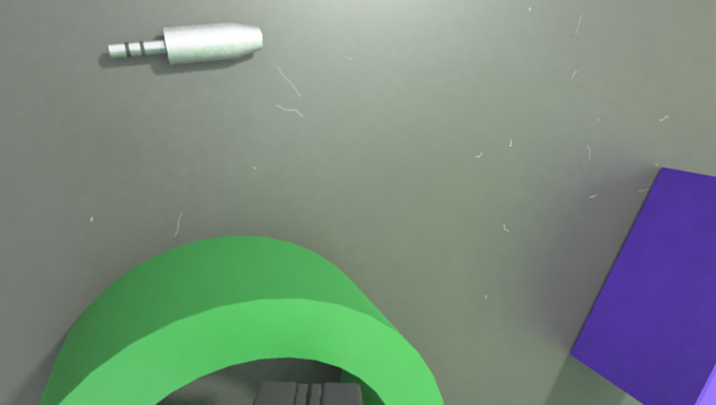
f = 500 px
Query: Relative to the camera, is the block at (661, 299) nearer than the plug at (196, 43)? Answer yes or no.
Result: no
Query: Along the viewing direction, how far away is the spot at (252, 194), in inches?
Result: 6.0 in
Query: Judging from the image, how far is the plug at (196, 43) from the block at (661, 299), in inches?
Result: 7.4 in
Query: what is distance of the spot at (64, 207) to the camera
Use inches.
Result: 5.3 in
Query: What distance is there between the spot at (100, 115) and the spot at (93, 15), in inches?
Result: 1.0 in
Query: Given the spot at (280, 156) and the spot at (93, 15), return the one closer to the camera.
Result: the spot at (93, 15)
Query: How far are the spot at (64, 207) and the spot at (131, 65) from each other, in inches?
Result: 1.7 in
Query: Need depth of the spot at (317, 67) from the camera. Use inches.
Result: 5.9 in
